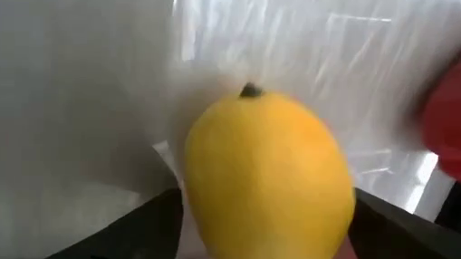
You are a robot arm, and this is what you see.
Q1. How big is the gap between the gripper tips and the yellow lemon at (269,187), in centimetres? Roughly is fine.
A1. Approx. 4 cm

